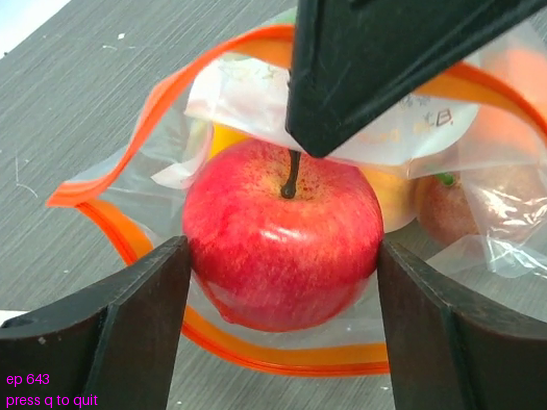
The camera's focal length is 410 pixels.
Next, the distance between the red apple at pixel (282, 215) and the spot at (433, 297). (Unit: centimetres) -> 4.8 centimetres.
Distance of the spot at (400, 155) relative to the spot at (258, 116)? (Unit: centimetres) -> 4.1 centimetres.
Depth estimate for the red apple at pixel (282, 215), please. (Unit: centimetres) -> 12.1 centimetres.
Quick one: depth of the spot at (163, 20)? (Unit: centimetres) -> 40.9 centimetres.
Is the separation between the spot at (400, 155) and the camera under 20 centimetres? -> Yes.
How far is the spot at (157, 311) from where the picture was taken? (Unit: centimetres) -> 8.3 centimetres.
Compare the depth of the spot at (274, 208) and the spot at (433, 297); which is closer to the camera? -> The spot at (433, 297).
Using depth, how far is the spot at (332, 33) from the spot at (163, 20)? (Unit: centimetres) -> 37.9 centimetres.
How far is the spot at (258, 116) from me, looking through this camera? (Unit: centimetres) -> 11.6 centimetres.
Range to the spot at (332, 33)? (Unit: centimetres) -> 8.3 centimetres.
